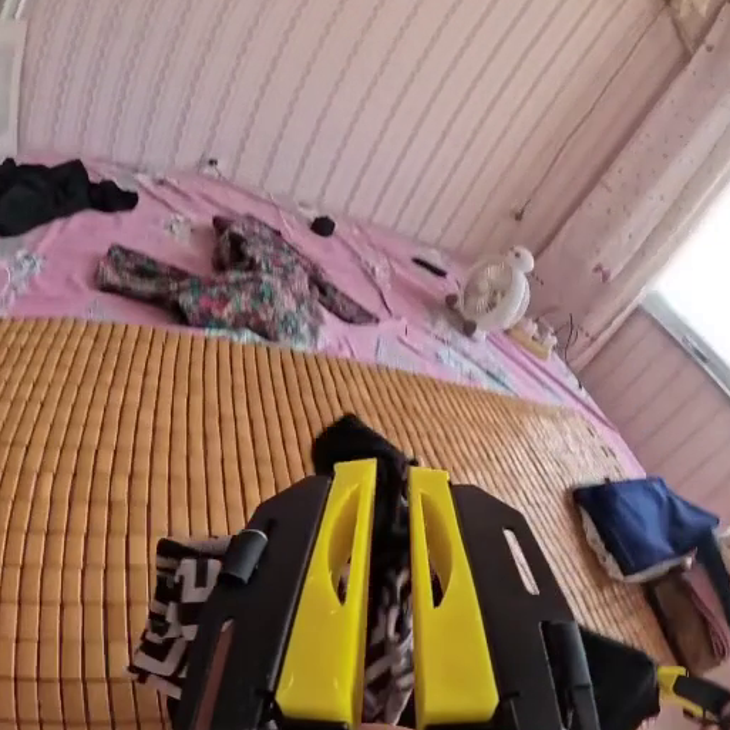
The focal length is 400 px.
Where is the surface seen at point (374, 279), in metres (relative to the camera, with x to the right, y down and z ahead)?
(0.027, -0.263, 1.236)

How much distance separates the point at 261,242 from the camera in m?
0.928

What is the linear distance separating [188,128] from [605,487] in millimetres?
1750

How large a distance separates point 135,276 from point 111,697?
69.9cm

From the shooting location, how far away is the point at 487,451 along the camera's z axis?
0.770m

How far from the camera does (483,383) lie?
1016mm

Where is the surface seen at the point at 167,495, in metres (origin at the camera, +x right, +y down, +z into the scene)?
(-0.233, 0.139, 0.418)

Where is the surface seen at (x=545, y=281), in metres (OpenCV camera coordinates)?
(0.991, -0.508, 2.124)

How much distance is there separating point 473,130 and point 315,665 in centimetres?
200.5

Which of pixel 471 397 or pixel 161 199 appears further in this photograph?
pixel 161 199

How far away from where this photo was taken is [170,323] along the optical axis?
0.672 m

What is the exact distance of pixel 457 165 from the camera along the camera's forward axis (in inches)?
69.27

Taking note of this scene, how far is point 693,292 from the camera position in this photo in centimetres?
158.1

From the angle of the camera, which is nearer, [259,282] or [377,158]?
[259,282]

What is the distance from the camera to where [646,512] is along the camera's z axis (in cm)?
66.4

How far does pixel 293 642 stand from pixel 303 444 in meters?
0.524

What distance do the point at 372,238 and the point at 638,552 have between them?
4.645ft

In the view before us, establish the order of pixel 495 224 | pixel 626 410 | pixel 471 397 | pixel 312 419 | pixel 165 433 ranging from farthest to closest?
pixel 495 224 → pixel 626 410 → pixel 471 397 → pixel 312 419 → pixel 165 433

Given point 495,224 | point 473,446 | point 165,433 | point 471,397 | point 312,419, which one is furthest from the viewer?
point 495,224

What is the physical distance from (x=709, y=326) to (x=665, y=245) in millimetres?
442

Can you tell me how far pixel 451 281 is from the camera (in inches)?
63.53

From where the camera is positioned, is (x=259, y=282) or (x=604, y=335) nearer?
(x=259, y=282)

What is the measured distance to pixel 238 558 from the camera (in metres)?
0.078
